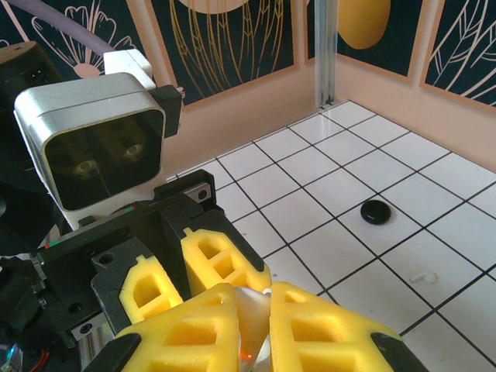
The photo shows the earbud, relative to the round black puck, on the left.
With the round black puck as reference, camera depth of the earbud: closer.
